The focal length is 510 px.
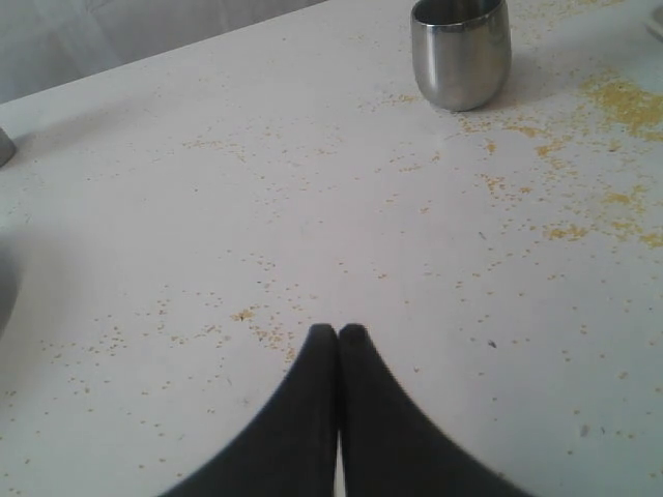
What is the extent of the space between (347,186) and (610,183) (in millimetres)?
170

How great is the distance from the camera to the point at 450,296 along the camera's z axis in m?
0.281

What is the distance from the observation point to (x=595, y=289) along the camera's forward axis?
0.263m

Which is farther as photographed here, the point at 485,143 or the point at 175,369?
the point at 485,143

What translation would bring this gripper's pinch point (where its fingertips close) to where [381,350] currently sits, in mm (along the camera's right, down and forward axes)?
(25, 33, 146)

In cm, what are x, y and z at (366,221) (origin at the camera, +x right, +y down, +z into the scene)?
(2.5, -0.3, 34.3)

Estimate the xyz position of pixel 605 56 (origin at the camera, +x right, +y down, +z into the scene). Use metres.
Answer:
(0.220, -0.136, 0.412)

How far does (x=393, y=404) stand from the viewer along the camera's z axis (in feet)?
0.268

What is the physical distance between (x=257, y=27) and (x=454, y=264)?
0.489 metres

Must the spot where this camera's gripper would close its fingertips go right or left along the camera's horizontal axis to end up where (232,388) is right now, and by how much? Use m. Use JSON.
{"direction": "left", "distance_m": 0.053}

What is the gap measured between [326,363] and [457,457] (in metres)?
0.033

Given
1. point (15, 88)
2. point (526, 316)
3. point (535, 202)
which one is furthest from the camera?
point (15, 88)

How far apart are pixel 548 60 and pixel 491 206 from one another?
0.596ft

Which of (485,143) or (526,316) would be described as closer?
(526,316)

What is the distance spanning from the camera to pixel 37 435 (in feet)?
0.915

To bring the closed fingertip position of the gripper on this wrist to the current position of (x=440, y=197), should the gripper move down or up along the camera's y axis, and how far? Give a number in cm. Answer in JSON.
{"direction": "up", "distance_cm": 5.1}

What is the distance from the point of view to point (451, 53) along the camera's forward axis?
365mm

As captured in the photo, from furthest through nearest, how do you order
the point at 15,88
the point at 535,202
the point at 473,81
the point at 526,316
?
the point at 15,88, the point at 473,81, the point at 535,202, the point at 526,316

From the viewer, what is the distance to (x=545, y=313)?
0.853ft

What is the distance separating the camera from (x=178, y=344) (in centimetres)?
30.3

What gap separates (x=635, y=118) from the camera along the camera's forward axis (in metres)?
0.351

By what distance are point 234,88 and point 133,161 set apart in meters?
0.135

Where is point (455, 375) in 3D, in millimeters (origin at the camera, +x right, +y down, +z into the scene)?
(60, 72, 246)

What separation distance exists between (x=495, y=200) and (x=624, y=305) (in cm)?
10.1

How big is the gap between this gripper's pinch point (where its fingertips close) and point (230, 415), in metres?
0.163

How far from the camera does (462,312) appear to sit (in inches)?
10.70
